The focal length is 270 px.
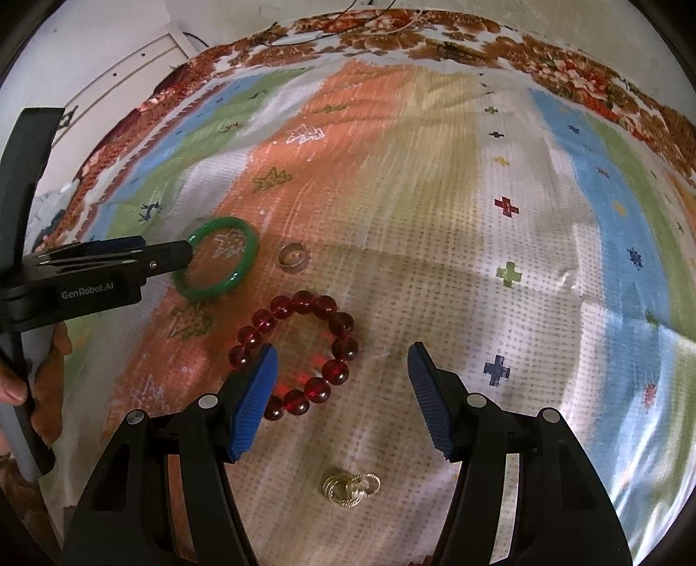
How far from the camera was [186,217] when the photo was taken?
210 millimetres

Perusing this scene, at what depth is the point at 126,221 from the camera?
0.753ft

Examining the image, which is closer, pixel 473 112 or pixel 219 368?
pixel 219 368

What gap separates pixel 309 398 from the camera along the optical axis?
0.12m

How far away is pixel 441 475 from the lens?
3.83 inches

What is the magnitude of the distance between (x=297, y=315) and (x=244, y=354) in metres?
0.04

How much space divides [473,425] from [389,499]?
0.07 m

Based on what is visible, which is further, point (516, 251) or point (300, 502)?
point (516, 251)

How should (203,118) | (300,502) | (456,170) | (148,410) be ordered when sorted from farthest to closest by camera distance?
1. (203,118)
2. (456,170)
3. (148,410)
4. (300,502)

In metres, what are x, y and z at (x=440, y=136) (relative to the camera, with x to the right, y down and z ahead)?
(0.088, -0.140, 0.213)

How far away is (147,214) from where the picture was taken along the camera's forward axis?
0.23 meters

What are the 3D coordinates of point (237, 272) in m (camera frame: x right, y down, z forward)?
(-0.073, -0.009, 0.168)

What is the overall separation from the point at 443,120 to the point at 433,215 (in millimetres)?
148

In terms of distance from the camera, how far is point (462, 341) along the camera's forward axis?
0.13 metres

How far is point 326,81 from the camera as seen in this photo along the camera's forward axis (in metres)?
0.31

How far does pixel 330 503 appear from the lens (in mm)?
98

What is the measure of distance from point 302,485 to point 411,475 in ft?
0.17
